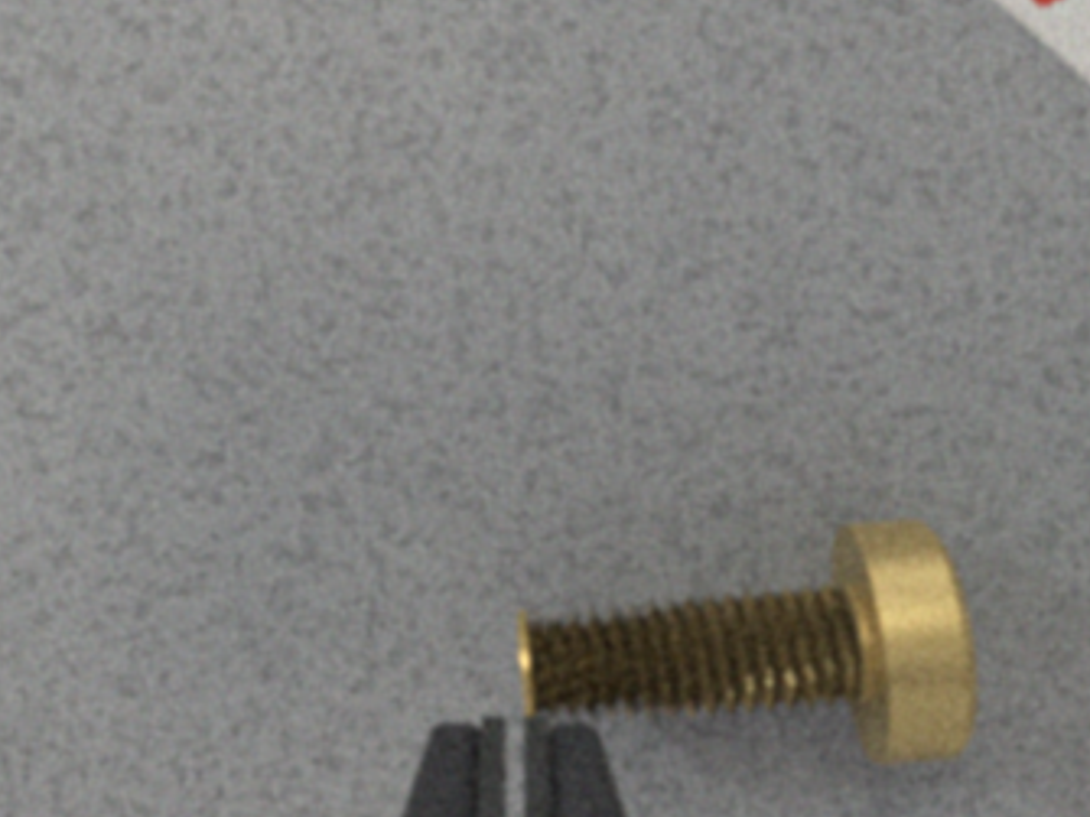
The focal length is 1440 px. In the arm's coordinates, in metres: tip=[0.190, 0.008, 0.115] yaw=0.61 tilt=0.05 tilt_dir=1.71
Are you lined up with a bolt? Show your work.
Bolt: at (789, 649)
Where the gripper would land: (508, 567)
Gap right in the image ≈ 0.027 m
Gap up in the image ≈ -0.002 m
Image right, in the arm's axes = (cos(yaw), sin(yaw)) = (cos(0.61), sin(0.61)) = (0.820, 0.573)
Image up, in the arm's axes = (-sin(yaw), cos(yaw)) = (-0.573, 0.820)
Move = gap right · image right + gap up · image up = 0.027 · (0.820, 0.573) + (-0.002) · (-0.573, 0.820) = (0.023, 0.014) m
New position = tip + move = (0.190, 0.008) + (0.023, 0.014) = (0.213, 0.022) m
Length of the move = √(0.023² + 0.014²) = 0.027 m
Lined up (within 0.02 m)? 0.027 ≥ 0.02, so no
